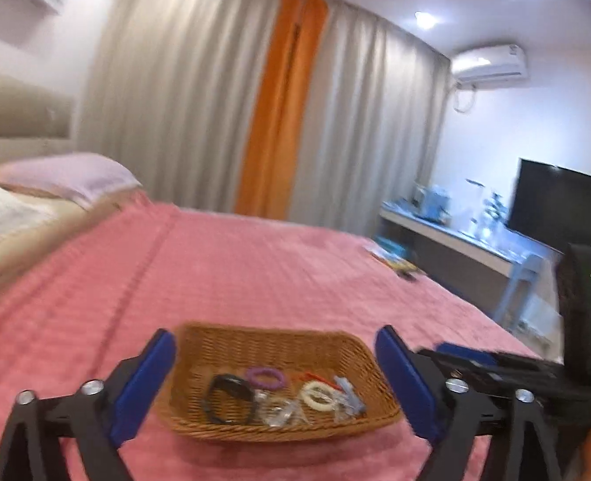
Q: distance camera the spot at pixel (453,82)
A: I'd say 2.081 m.
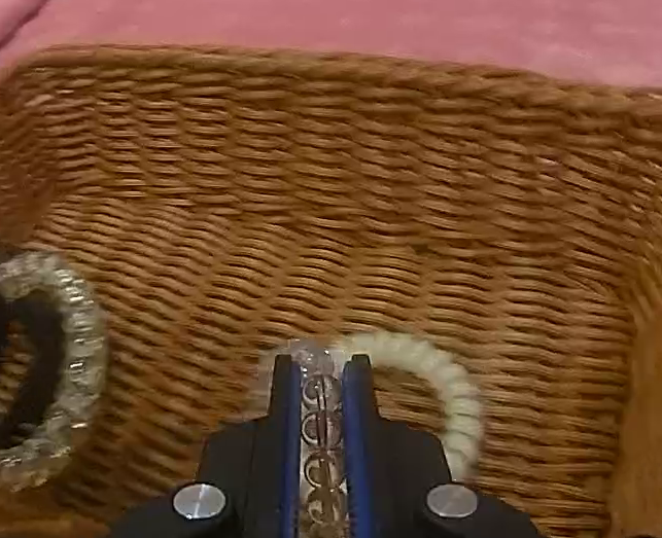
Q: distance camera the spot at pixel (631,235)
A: I'd say 0.182 m.
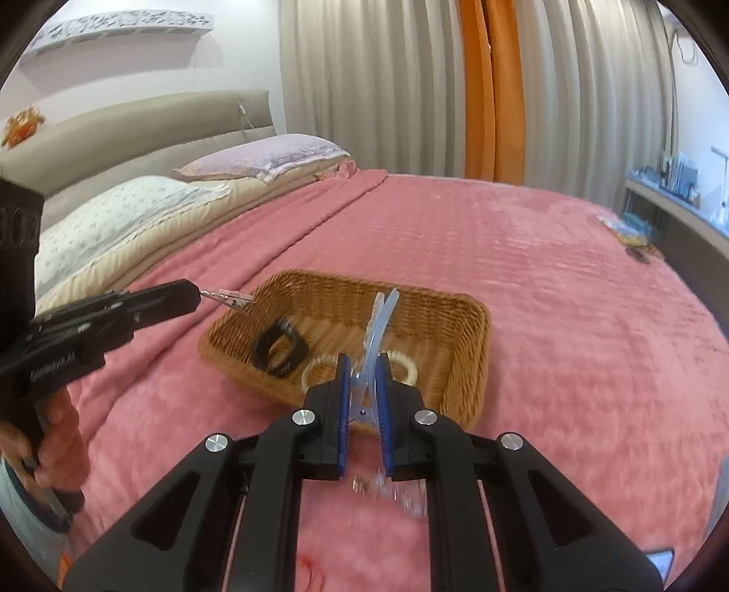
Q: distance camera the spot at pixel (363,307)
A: I'd say 0.355 m.
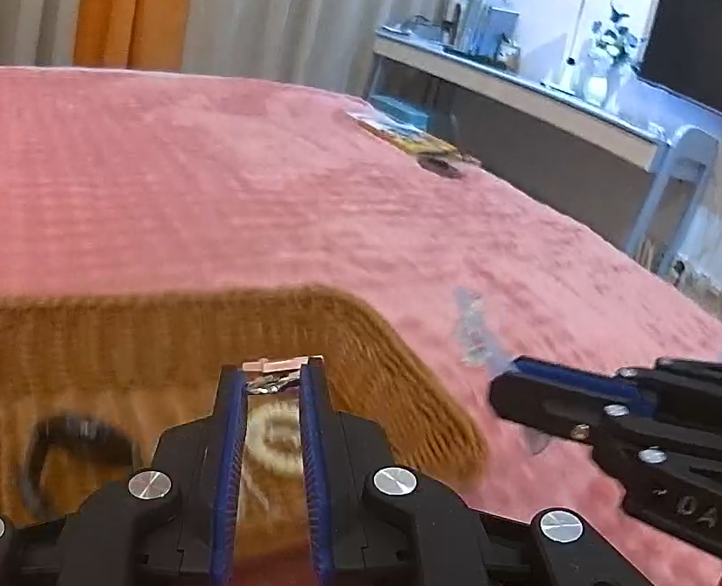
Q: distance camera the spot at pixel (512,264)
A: I'd say 0.688 m.
